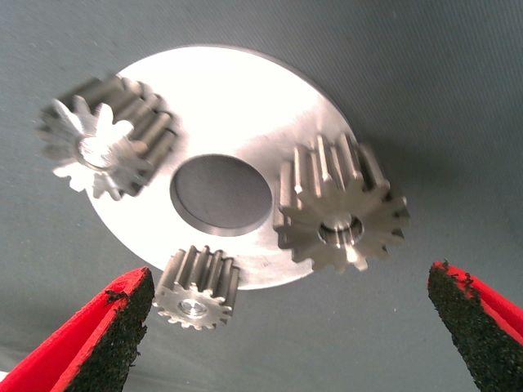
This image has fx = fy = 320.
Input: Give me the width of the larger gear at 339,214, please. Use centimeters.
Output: Looks like 4.7 centimeters.
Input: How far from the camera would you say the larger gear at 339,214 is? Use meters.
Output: Depth: 0.112 meters.
